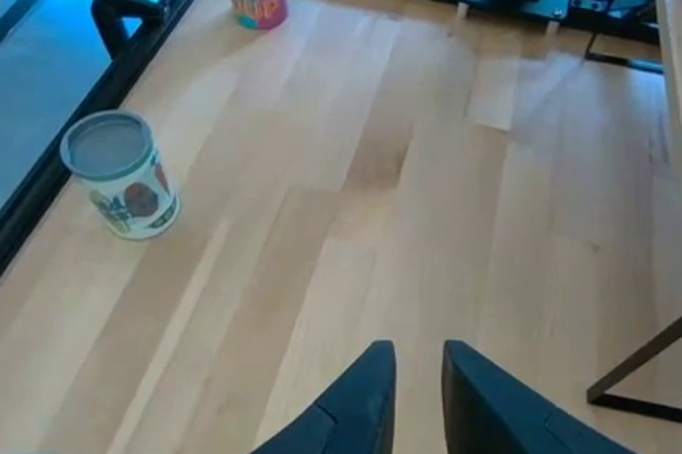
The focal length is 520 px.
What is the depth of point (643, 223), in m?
0.470
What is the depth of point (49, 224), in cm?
44.0
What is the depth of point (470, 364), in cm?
9.2
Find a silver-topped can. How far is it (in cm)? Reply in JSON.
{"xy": [108, 148], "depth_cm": 38.3}
